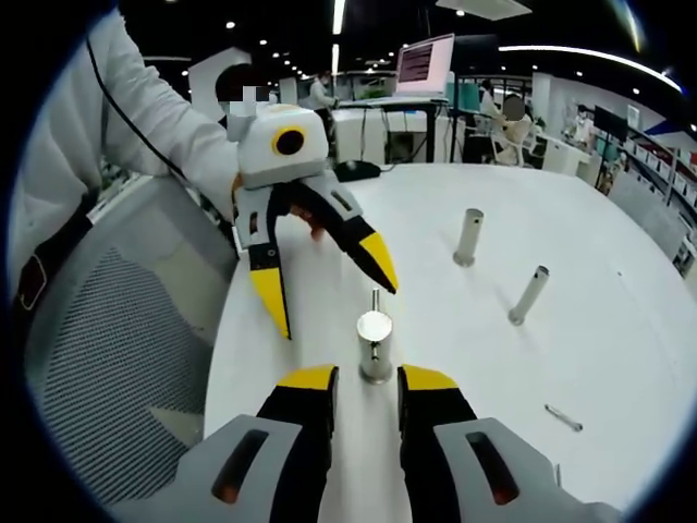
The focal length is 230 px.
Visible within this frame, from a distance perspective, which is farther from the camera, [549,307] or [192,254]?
[192,254]

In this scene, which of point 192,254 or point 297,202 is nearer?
point 297,202

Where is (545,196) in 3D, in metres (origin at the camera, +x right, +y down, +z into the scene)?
(0.450, -0.169, 0.404)

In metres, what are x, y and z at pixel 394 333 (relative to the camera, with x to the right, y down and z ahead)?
(0.030, 0.057, 0.187)

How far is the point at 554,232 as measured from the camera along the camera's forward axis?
289 mm

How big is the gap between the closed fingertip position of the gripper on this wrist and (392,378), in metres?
0.044

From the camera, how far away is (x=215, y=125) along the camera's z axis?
0.678ft

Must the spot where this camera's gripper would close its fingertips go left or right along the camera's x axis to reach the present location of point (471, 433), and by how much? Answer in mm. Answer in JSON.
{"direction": "right", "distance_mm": 29}

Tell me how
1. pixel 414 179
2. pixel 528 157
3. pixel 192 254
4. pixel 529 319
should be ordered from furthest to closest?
pixel 528 157, pixel 414 179, pixel 192 254, pixel 529 319

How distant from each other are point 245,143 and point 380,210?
0.239 meters

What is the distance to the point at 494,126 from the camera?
1.644m

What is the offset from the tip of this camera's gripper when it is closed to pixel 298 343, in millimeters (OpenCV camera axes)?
(-55, 4, 59)

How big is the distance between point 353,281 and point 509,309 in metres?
0.164

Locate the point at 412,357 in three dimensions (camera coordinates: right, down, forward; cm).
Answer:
(4.2, 7.2, 16.9)

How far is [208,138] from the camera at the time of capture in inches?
7.89

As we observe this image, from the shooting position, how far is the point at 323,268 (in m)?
0.255

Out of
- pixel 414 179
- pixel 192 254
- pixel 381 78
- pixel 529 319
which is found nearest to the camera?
pixel 529 319

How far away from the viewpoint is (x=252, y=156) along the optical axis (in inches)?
5.82

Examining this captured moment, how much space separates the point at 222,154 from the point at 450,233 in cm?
30.3

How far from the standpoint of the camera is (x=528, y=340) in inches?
6.40

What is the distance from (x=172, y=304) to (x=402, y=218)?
31.9 cm

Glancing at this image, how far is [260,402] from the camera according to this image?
5.63 inches

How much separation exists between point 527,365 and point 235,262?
36.0 cm

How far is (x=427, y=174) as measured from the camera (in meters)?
0.469

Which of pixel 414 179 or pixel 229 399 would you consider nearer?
pixel 229 399

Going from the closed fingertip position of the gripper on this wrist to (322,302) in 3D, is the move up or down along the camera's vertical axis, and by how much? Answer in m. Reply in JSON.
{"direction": "up", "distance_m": 0.027}

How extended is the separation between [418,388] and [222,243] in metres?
0.300
